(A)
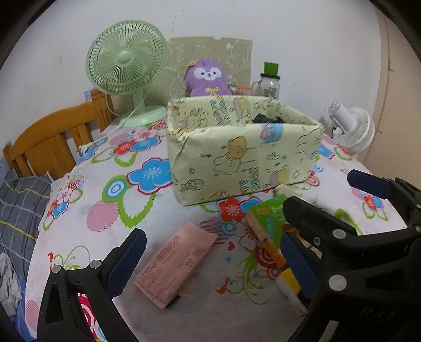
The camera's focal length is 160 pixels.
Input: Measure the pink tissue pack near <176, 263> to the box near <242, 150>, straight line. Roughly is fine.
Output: 12 centimeters.
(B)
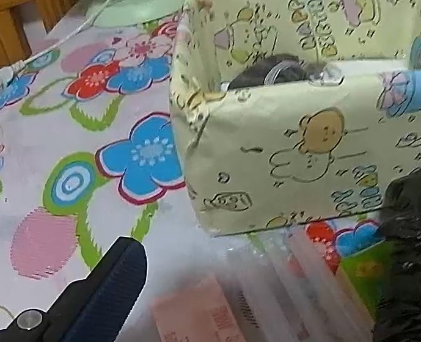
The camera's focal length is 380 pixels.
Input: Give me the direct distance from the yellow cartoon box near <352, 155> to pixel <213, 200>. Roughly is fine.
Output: 7 centimeters.
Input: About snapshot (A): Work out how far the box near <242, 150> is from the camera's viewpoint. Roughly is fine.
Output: 15 centimeters.
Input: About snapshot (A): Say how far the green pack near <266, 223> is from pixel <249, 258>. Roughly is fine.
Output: 4 centimeters.
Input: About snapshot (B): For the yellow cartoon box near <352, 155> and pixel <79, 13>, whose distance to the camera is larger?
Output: Pixel <79, 13>.
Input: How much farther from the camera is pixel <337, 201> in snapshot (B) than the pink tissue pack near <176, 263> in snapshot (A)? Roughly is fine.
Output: 6 centimeters.
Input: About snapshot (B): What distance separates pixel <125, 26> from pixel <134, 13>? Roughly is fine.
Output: 2 centimeters.
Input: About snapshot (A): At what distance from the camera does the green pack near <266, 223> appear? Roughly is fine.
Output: 15 centimeters.
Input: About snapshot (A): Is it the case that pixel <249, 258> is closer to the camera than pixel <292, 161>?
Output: Yes.
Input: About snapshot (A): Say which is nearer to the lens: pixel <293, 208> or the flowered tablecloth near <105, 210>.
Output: Pixel <293, 208>.
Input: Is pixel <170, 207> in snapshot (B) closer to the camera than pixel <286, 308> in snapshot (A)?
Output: No.
